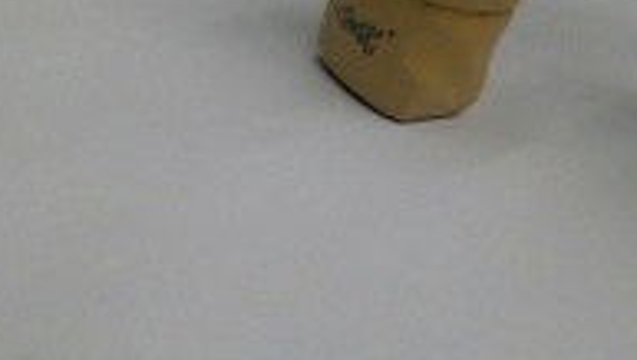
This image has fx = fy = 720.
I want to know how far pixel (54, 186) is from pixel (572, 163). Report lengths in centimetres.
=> ~24.2 cm
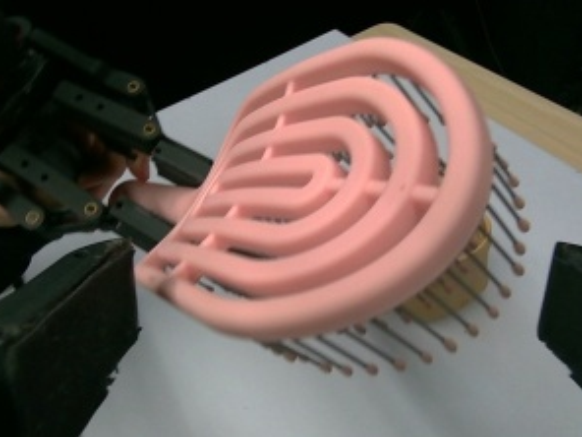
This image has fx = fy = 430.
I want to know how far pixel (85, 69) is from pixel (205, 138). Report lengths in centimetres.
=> ~34.2 cm
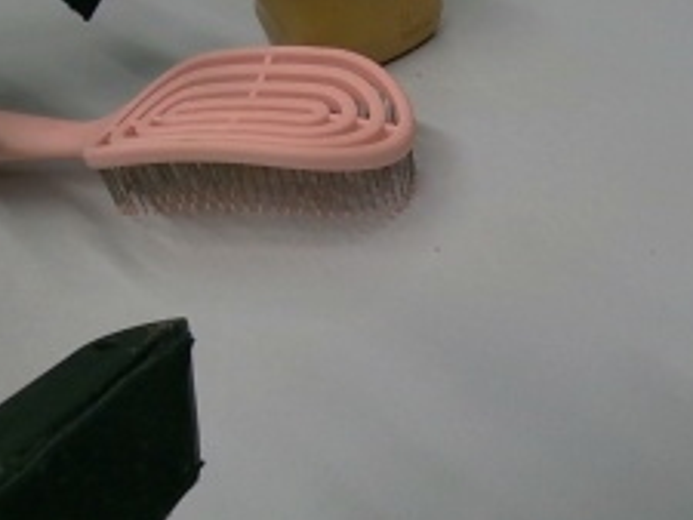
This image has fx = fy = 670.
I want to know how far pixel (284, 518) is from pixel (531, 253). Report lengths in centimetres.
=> ~11.0 cm
